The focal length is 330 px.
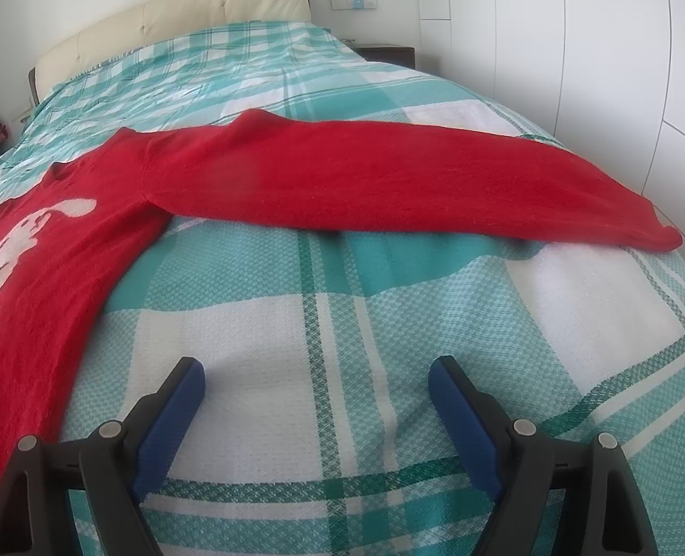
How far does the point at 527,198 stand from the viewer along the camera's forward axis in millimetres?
151

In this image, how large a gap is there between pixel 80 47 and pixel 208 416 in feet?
6.694

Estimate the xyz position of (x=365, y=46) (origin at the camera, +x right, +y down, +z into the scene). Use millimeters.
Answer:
(143, -1152, 1323)

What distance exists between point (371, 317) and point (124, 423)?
0.296 ft

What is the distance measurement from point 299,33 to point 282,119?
1.223m

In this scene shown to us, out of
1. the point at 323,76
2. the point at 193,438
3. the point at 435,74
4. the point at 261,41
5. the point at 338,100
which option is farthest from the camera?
the point at 435,74

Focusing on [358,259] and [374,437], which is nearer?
[374,437]

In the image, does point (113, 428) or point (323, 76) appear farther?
point (323, 76)

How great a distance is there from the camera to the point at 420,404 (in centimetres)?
9.7

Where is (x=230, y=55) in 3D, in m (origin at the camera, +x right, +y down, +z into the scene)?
(-0.424, -0.888, 1.018)

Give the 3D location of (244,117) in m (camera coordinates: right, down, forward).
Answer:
(-0.079, -0.134, 0.237)

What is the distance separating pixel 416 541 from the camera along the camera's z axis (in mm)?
66

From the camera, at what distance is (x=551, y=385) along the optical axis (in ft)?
0.288

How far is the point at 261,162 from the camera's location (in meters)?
0.205

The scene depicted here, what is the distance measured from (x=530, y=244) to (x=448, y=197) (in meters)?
0.048

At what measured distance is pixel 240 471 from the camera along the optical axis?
0.080 m

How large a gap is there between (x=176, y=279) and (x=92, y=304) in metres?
0.047

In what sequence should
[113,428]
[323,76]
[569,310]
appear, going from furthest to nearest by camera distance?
[323,76] → [569,310] → [113,428]

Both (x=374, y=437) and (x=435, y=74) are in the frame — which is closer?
(x=374, y=437)

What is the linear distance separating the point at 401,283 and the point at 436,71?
6.078 feet

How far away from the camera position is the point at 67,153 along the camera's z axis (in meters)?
0.366

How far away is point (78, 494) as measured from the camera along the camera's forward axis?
0.202 feet

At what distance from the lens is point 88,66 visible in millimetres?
1022
